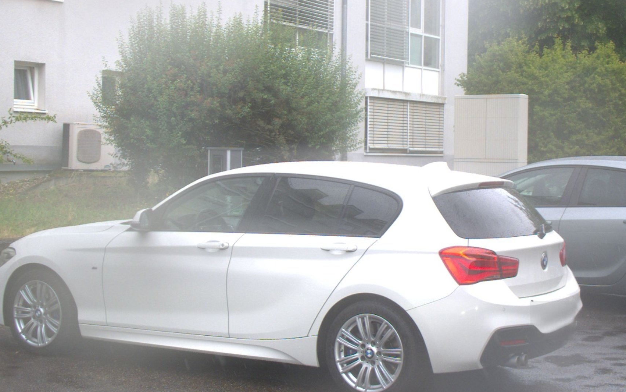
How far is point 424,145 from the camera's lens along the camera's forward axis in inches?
1203

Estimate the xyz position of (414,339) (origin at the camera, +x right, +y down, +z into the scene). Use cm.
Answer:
(59, 83, 739)

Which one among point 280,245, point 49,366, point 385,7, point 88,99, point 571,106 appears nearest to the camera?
point 280,245

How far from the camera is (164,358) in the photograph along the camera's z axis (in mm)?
8947

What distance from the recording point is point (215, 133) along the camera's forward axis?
15448mm

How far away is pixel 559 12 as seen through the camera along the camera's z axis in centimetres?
3968

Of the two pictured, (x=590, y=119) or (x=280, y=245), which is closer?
(x=280, y=245)

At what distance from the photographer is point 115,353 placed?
913 centimetres

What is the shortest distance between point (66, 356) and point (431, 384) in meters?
2.82

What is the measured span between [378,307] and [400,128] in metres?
22.0

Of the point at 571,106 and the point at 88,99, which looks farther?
the point at 571,106

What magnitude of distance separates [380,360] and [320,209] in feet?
3.29

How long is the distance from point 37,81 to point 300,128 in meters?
5.19

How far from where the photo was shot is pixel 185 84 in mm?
15315

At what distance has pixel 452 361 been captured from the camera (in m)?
7.29

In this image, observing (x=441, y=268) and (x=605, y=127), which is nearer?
(x=441, y=268)

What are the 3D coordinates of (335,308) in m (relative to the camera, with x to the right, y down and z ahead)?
(0.14, 0.67, 7.62)

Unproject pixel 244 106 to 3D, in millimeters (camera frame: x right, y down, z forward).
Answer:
(-861, -1109, 15776)

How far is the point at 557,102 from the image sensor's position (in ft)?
87.3

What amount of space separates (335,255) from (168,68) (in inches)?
318

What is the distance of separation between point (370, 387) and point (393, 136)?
21677 millimetres

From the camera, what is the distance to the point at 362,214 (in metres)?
7.55

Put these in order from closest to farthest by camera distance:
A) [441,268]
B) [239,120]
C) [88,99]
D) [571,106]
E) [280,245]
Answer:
[441,268]
[280,245]
[239,120]
[88,99]
[571,106]
